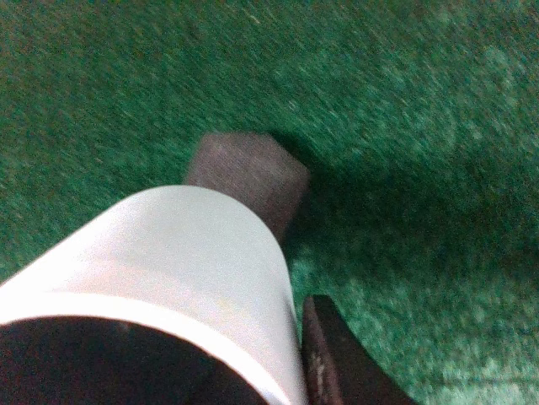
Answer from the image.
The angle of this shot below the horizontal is 78°.
